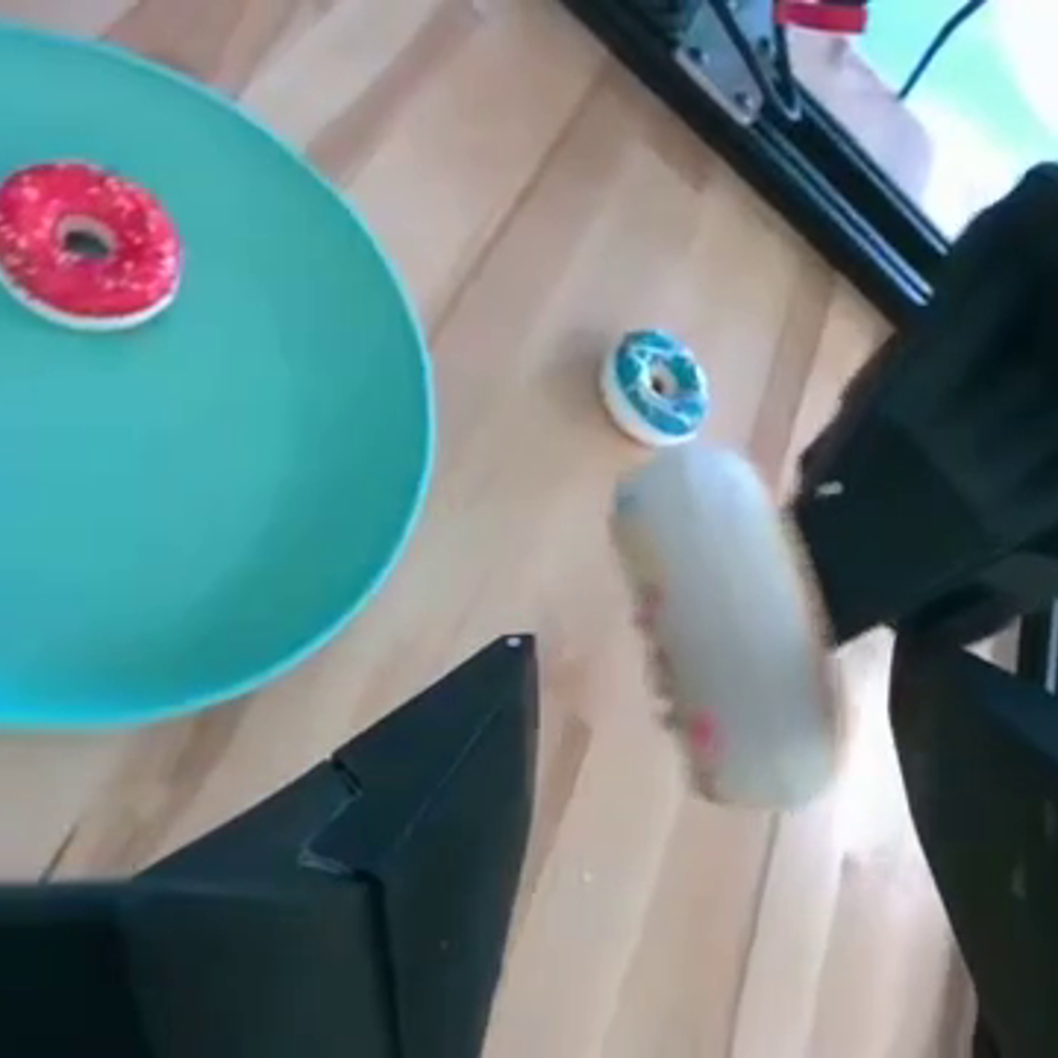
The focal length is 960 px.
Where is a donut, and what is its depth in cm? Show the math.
Position in the image: (83, 251)
Edge pixels: (80, 163), (80, 327)
Size in pixels = 327 - 163 = 164 px
Actual size ≈ 4.8 cm
Depth = focal length · actual size / size in pixels = 960 · 4.8 / 164 = 28.1 cm
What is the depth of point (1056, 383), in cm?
14.7
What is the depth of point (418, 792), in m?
0.068
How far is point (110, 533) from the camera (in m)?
0.261
